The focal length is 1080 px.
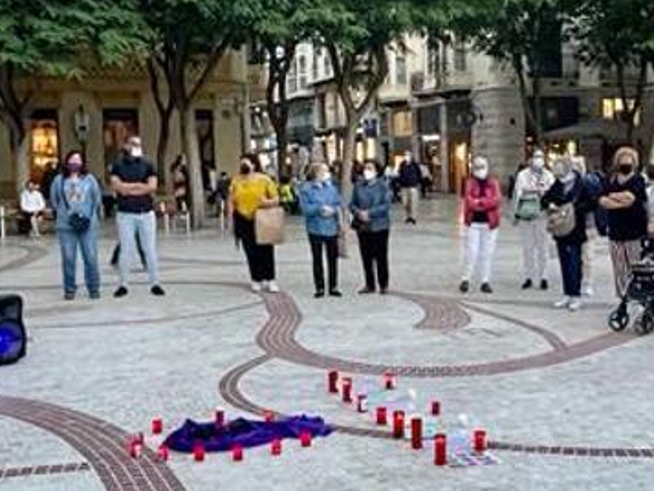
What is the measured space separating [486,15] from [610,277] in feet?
40.6

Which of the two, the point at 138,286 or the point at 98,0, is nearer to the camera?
the point at 138,286

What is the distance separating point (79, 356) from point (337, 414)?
3.39 meters

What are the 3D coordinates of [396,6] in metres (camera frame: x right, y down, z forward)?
(1.54, -5.07, 23.04)

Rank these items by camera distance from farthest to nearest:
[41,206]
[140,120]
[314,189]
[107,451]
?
[140,120]
[41,206]
[314,189]
[107,451]

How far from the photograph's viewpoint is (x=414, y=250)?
20.1 metres

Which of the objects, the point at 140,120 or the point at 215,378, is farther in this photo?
the point at 140,120

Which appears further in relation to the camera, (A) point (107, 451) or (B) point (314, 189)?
(B) point (314, 189)

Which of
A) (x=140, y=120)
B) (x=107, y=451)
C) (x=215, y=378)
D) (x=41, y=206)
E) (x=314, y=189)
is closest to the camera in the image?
(x=107, y=451)

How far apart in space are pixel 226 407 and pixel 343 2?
53.0 ft

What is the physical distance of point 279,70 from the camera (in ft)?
99.1

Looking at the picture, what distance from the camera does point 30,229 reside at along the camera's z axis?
26.2 m

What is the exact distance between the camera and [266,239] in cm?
1357

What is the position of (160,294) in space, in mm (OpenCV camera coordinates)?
(-2073, 625, 14095)

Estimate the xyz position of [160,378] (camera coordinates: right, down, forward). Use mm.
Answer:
(-1318, 1080, 8943)

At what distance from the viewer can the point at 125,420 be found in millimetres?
7537

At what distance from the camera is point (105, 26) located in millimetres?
21254

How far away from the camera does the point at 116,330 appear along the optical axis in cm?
1146

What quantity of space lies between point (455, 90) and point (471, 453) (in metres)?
44.9

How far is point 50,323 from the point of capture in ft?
39.7

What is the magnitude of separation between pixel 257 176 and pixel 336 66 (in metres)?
14.7

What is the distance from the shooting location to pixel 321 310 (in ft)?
41.4

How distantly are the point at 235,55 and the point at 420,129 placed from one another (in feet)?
66.2
